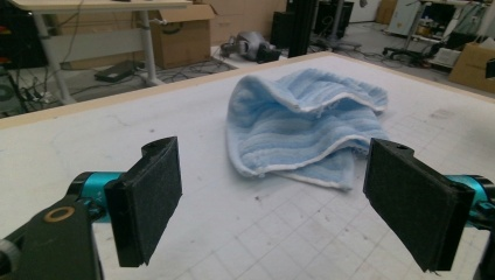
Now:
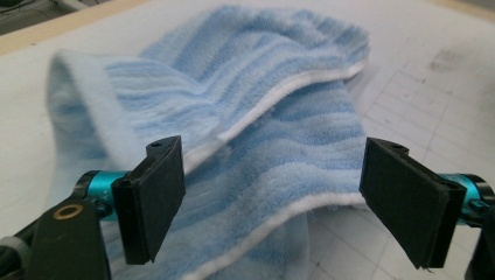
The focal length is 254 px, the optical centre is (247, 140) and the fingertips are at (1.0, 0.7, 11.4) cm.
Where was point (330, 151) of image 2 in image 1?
[364, 136]
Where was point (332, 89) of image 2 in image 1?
[365, 109]
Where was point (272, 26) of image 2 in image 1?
[333, 79]
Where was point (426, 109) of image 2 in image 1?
[425, 133]
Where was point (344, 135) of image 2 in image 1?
[372, 128]
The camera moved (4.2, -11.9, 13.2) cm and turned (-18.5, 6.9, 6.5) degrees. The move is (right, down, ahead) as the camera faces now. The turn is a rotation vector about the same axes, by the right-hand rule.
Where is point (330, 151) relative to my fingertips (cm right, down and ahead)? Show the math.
Same point in image 1: (364, 136)
Lens distortion: small
With the camera's turn undone = (364, 136) rotated by (18.5, -6.9, -6.5) degrees = (329, 41)
Parallax in y = 41 - 151 = -110 px
Pixels from centre = 41 - 140 = -99 px
Depth = (focal length × move down - pixels from centre × move ahead) / parallax = (254 × (-11.9) - (-99) × 13.2) / (-110) = (-3022.6 - (-1306.8)) / (-110) = -1715.8 / (-110) = 15.6 cm
Right of the camera = (x - centre x) × depth / focal length = (330 - 247) × 15.6 / 254 = 5.1 cm
Down from the camera = (y - centre y) × depth / focal length = (151 - 140) × 15.6 / 254 = 0.7 cm
Offset = (right, down, depth) - fingertips = (5.1, 0.7, 15.6) - (1.0, 0.7, 11.4) = (4.1, 0.0, 4.2) cm
Is that point where the fingertips would close? no
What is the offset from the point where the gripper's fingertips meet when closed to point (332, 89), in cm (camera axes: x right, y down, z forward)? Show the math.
Same point in image 1: (365, 109)
Lens distortion: small
With the camera's turn undone = (365, 109) rotated by (18.5, -6.9, -6.5) degrees = (330, 10)
Parallax in y = 10 - 89 = -79 px
Pixels from centre = 10 - 140 = -130 px
Depth = (focal length × move down - pixels from centre × move ahead) / parallax = (254 × (-11.9) - (-130) × 13.2) / (-79) = (-3022.6 - (-1716)) / (-79) = -1306.6 / (-79) = 16.5 cm
Right of the camera = (x - centre x) × depth / focal length = (332 - 247) × 16.5 / 254 = 5.5 cm
Down from the camera = (y - centre y) × depth / focal length = (89 - 140) × 16.5 / 254 = -3.3 cm
Offset = (right, down, depth) - fingertips = (5.5, -3.3, 16.5) - (1.0, 0.7, 11.4) = (4.5, -4.0, 5.1) cm
Is that point where the fingertips would close? no
